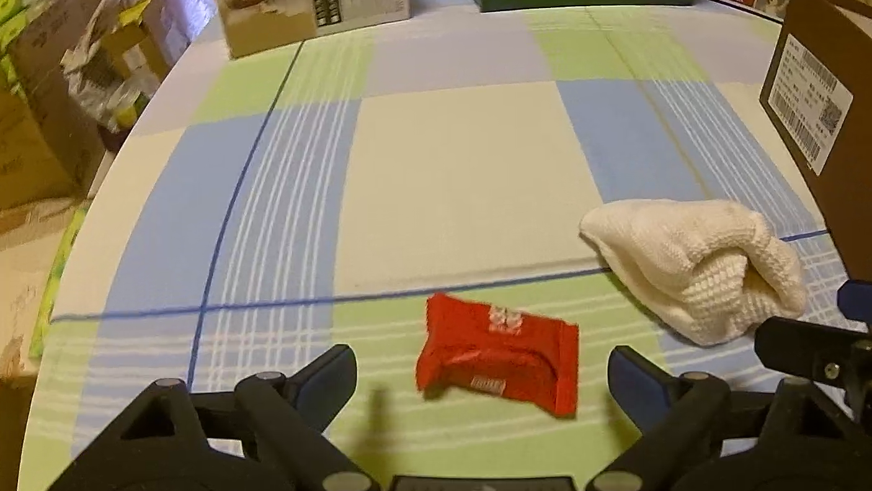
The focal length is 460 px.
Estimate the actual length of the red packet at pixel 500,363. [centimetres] 6.4
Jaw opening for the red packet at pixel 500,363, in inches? 1.4
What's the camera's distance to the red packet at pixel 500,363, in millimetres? 173
